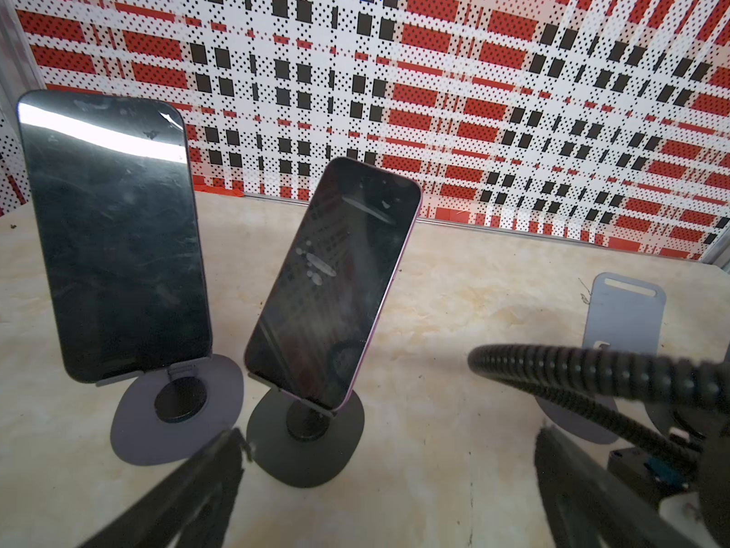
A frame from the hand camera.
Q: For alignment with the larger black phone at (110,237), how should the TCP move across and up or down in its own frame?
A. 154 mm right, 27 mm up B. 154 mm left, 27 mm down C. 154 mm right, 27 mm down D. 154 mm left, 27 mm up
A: D. 154 mm left, 27 mm up
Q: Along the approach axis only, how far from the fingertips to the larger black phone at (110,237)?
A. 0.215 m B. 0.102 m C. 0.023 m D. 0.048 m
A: B. 0.102 m
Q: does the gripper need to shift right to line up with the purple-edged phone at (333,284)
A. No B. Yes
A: A. No
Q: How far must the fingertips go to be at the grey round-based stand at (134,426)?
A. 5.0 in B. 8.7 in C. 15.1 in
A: B. 8.7 in
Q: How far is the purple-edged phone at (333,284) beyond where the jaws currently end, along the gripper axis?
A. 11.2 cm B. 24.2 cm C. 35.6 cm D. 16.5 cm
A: A. 11.2 cm
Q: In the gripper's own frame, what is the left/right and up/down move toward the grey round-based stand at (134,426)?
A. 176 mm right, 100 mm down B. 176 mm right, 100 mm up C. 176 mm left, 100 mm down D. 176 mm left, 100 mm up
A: C. 176 mm left, 100 mm down
